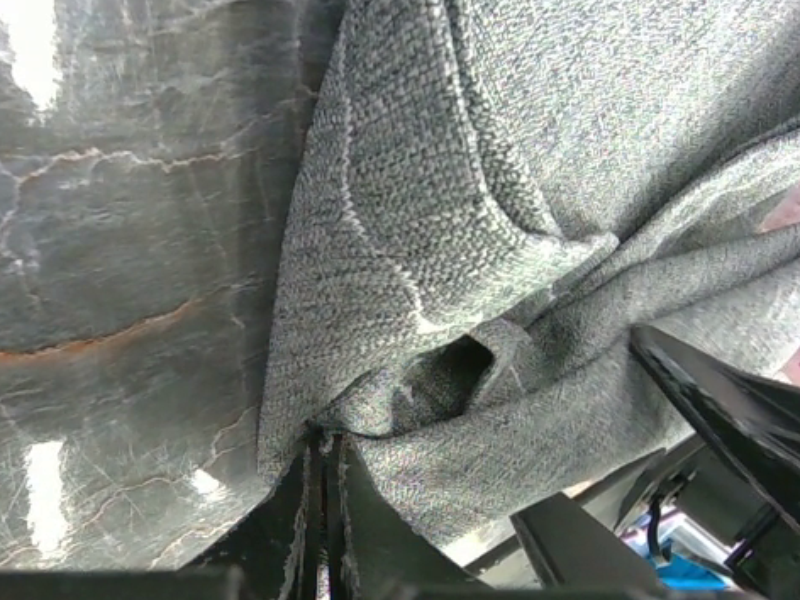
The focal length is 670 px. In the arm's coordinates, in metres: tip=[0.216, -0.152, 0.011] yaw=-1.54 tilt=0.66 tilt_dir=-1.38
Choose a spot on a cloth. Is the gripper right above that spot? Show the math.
Cloth: pixel (555, 144)
Where the gripper would land: (309, 434)
Gap right in the image: about 0.063 m
Gap up in the image: about 0.053 m
Image right, in the arm's axes = (cos(yaw), sin(yaw)) = (cos(-1.54), sin(-1.54)) = (0.031, -1.000)
Image up, in the arm's axes = (-sin(yaw), cos(yaw)) = (1.000, 0.031)
Move = gap right * image right + gap up * image up = 0.063 * (0.031, -1.000) + 0.053 * (1.000, 0.031) = (0.055, -0.061) m
Goal = tip + move = (0.216, -0.152) + (0.055, -0.061) = (0.271, -0.213) m
Length of the move = sqrt(0.055^2 + (-0.061)^2) = 0.082 m
Lined up (within 0.02 m)? 0.082 >= 0.02, so no
